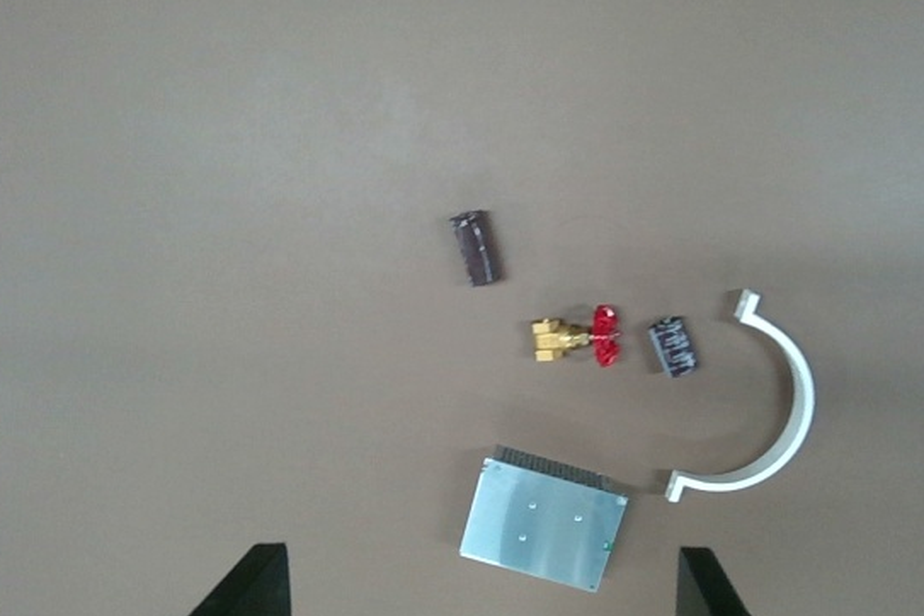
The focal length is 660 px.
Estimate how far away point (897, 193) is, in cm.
55.2
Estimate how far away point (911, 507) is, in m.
0.604
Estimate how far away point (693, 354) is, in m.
0.586
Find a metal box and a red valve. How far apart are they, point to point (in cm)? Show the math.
Metal box: pixel (543, 521), depth ≈ 58.6 cm
Red valve: pixel (604, 330), depth ≈ 54.8 cm
Gap across the image ≈ 17.6 cm
Depth gap = 58.6 − 54.8 = 3.8 cm
Straight-line distance = √(gap across the image² + depth gap²) = √(17.6² + 3.8²) = 18.0 cm
